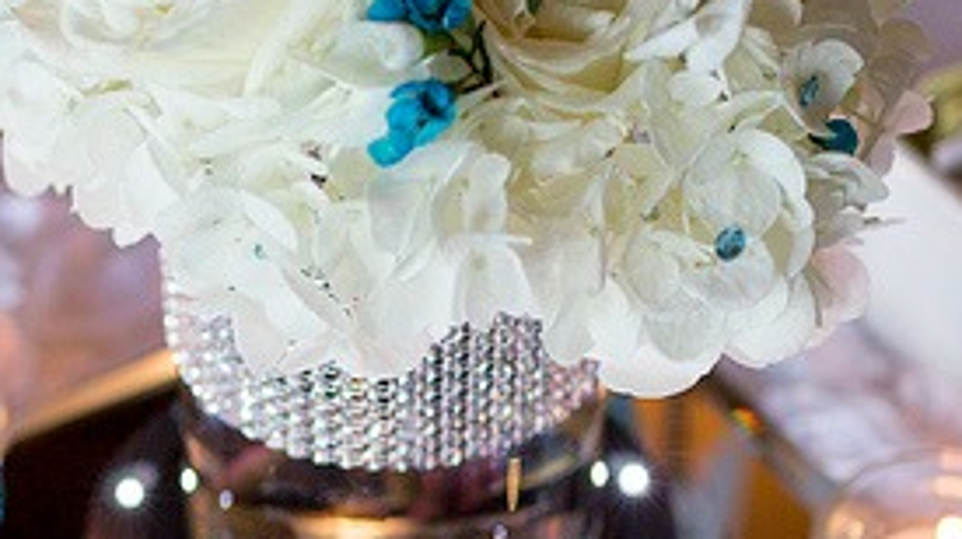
Question: How far is the crystal-encrusted vase at pixel (390, 495) beyond pixel (299, 120) as seen from the camera in m?
Answer: Depth difference is 0.126 metres.

Question: How far back from the lens is pixel (834, 113) in m?
Answer: That's 0.775 metres.

Question: Kindly provide the distance between the crystal-encrusted vase at pixel (390, 495) and pixel (883, 71). Measure in m.
Answer: Estimated: 0.157 metres.

Question: Work out how far pixel (834, 113) is from pixel (515, 120). Measure in m.
Answer: 0.070 metres

Question: distance camera pixel (883, 71)
Measure in m.
Answer: Around 0.793 metres.

